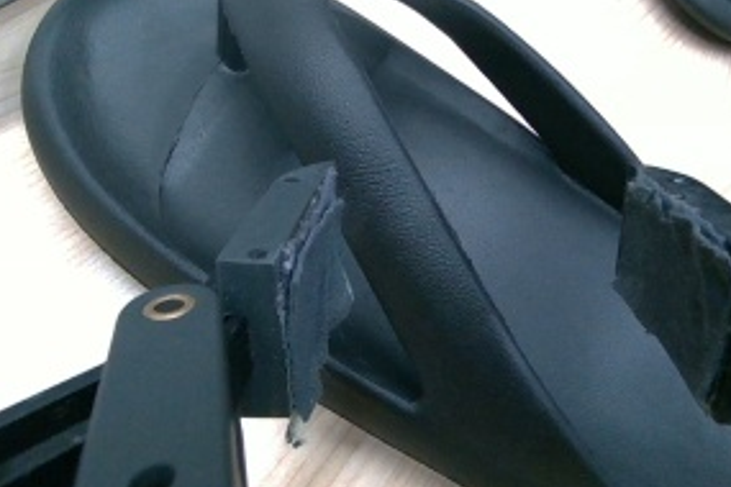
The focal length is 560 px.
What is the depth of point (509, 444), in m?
0.130
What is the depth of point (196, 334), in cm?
6.3
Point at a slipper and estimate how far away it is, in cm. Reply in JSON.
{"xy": [209, 80], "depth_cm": 17.7}
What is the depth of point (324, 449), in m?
0.151
